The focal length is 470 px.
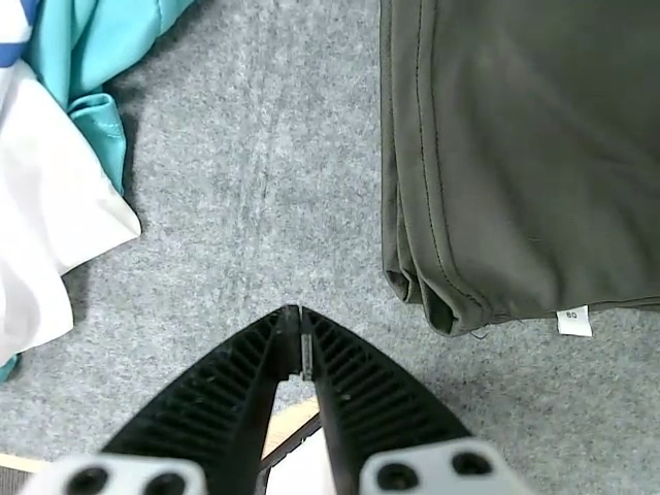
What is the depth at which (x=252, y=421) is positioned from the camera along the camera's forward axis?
0.10 meters

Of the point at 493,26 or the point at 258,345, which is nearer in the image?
the point at 258,345

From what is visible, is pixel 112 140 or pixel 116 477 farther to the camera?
pixel 112 140

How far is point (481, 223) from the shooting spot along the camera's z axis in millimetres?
217

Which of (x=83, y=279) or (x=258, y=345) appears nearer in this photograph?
(x=258, y=345)

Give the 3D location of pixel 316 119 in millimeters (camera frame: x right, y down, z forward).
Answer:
(-1, -55, 206)

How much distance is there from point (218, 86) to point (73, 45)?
0.06 m

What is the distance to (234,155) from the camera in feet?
0.70

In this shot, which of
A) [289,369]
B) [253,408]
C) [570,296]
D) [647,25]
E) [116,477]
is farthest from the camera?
[570,296]

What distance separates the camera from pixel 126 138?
212mm

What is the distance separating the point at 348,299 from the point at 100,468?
0.17 meters

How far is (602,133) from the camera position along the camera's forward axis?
203 mm

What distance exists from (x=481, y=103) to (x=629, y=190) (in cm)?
7.9

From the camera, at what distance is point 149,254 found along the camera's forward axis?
230 millimetres

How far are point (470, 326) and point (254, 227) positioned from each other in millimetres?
113

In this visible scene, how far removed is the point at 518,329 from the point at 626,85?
0.391 ft

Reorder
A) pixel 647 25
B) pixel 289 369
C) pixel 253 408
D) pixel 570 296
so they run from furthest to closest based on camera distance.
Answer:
pixel 570 296, pixel 647 25, pixel 289 369, pixel 253 408

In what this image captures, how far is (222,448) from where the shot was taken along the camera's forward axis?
82mm

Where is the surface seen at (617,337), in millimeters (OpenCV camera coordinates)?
(148, 46, 232)

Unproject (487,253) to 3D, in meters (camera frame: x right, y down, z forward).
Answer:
(0.080, 0.004, 0.221)

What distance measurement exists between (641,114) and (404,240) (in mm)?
113

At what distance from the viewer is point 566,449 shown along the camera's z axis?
0.25 m

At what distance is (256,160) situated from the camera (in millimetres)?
213
